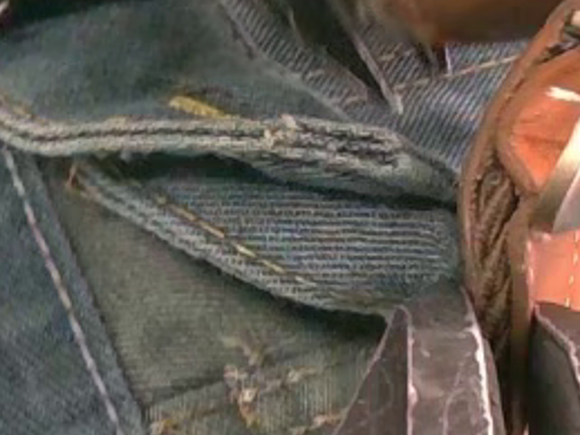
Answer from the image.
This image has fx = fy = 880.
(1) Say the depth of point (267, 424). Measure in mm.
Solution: 119 millimetres
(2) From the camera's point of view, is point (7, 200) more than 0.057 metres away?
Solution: Yep
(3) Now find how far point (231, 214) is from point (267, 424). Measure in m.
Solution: 0.029 metres
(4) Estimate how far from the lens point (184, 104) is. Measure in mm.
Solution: 126 millimetres
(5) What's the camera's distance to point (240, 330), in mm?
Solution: 122 millimetres
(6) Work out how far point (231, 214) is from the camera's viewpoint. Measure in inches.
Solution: 4.9 inches
